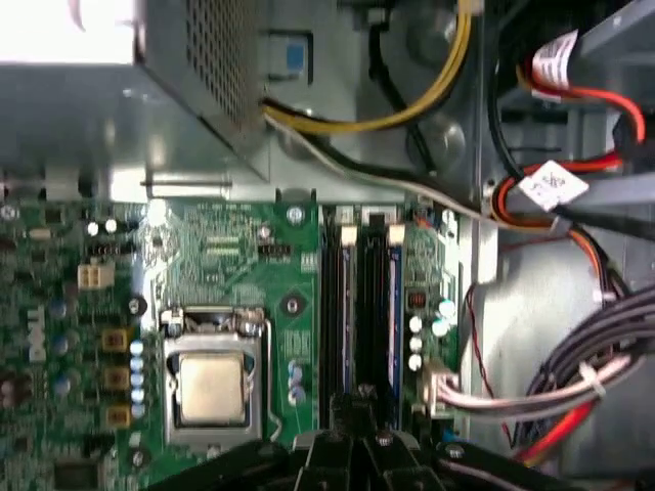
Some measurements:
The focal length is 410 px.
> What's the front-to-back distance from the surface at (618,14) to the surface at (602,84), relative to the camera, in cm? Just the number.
4.2
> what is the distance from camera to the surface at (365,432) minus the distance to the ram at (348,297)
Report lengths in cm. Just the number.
-6.9
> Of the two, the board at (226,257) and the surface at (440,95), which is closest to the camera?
surface at (440,95)
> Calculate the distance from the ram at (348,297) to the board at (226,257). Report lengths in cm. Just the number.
6.1
